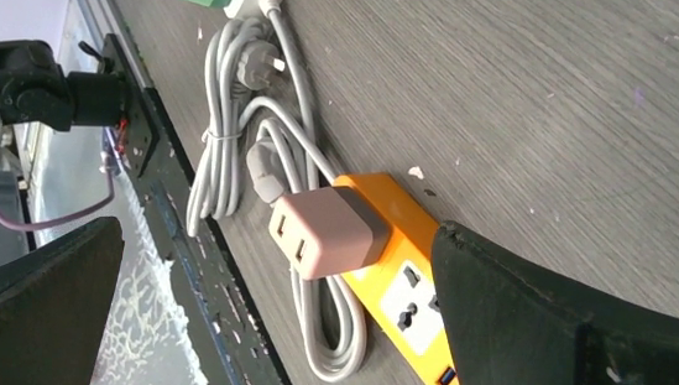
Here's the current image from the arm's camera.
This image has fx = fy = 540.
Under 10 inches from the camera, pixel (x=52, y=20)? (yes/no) No
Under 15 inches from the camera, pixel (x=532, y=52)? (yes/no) Yes
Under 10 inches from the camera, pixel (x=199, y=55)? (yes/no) No
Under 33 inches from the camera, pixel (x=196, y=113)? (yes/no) Yes
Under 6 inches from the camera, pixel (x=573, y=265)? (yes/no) No
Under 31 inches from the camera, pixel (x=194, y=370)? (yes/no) Yes
